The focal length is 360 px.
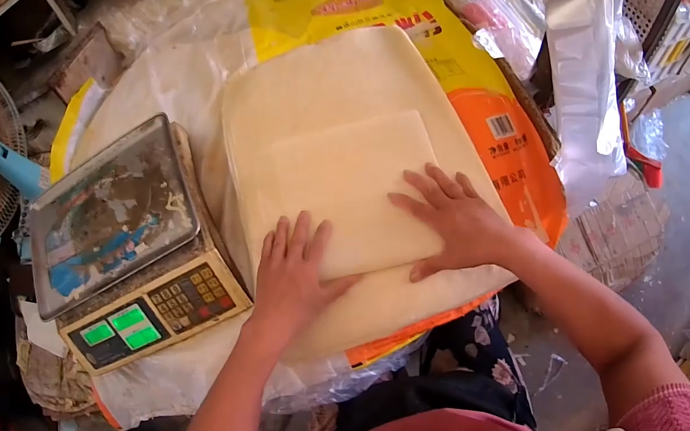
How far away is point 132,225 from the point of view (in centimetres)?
44.7

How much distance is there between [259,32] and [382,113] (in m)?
0.375

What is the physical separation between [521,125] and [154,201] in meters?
0.579

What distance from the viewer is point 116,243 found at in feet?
1.446

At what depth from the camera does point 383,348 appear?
464 millimetres

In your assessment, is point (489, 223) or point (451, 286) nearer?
point (489, 223)

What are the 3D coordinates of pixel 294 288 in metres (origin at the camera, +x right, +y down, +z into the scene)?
(-0.054, 0.080, 0.382)

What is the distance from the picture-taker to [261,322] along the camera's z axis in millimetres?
367

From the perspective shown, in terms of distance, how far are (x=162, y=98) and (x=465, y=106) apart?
1.929ft

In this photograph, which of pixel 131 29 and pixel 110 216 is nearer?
pixel 110 216

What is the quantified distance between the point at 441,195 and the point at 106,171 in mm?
509

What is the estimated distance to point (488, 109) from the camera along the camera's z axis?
531mm

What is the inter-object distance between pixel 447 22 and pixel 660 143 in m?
1.210

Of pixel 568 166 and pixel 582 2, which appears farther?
pixel 568 166

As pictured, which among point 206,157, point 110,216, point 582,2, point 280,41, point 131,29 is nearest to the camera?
point 582,2

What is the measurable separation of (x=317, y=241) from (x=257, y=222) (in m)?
0.106

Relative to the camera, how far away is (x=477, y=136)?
0.522 meters

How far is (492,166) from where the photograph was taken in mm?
511

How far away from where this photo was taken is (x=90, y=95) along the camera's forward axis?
0.679 metres

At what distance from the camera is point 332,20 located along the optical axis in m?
0.665

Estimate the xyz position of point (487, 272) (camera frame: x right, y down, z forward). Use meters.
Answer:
(0.175, 0.074, 0.418)

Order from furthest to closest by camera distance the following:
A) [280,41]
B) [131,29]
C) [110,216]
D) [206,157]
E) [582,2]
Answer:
[131,29], [280,41], [206,157], [110,216], [582,2]

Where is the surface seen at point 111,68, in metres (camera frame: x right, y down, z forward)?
(-0.639, -0.371, 0.757)
